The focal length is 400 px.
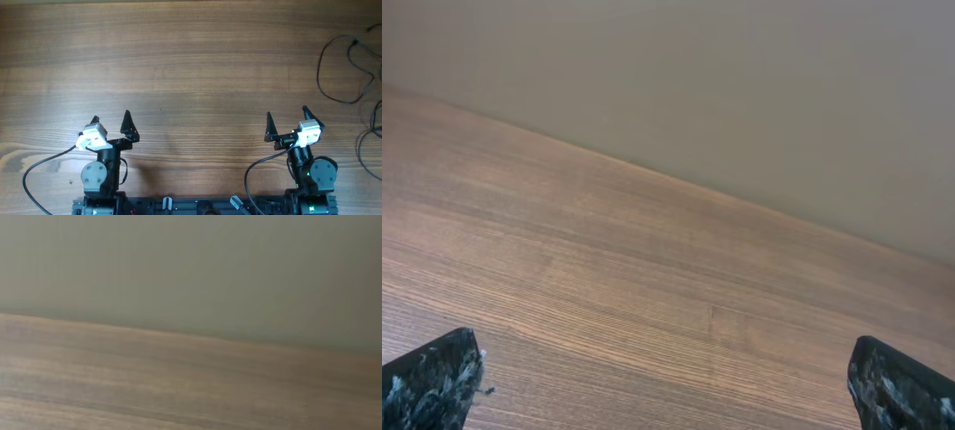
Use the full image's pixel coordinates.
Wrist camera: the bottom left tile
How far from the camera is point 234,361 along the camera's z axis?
0.562 meters

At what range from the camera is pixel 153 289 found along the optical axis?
2.062ft

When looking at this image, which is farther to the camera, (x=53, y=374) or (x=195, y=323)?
(x=195, y=323)

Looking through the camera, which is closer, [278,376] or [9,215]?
[278,376]

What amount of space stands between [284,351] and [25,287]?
1.398 feet

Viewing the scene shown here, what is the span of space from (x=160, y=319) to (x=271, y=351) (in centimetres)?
18.1

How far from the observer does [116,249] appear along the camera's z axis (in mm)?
610

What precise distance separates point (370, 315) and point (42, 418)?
482 millimetres

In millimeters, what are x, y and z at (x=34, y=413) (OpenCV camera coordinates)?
(-168, 97, 415)

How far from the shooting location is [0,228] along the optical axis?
615 mm

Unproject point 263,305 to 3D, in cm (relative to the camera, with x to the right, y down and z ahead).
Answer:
(10.9, -2.5, 62.2)

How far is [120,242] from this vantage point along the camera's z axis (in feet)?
1.989

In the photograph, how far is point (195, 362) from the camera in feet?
1.800

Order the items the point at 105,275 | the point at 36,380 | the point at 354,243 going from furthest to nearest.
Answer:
the point at 105,275 → the point at 354,243 → the point at 36,380

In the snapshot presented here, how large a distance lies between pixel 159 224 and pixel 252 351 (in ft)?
0.759

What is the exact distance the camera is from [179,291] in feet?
2.055

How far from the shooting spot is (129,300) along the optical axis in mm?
639
